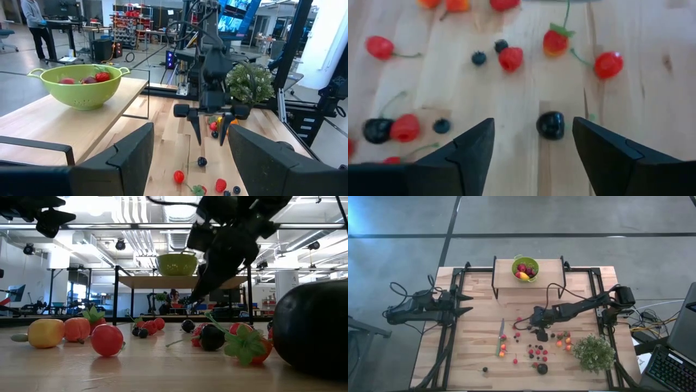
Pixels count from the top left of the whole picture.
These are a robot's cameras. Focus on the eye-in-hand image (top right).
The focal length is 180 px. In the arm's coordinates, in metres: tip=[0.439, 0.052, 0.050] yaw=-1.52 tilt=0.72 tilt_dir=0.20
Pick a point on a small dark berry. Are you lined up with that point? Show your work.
Small dark berry: pixel (550, 124)
Spot straight below the gripper: (540, 138)
Error right in the image ≈ 0.008 m
Error up in the image ≈ 0.010 m
Image right, in the arm's axes = (cos(yaw), sin(yaw)) = (cos(-1.52), sin(-1.52)) = (0.051, -0.999)
Image up, in the arm's axes = (-sin(yaw), cos(yaw)) = (0.999, 0.051)
Move = error right * image right + error up * image up = 0.008 * (0.051, -0.999) + 0.010 * (0.999, 0.051) = (0.010, -0.007) m
Target = tip + move = (0.439, 0.052) + (0.010, -0.007) = (0.449, 0.045) m
Length of the move = sqrt(0.010^2 + (-0.007)^2) = 0.012 m
Lined up (within 0.02 m)? 0.012 < 0.02, so yes
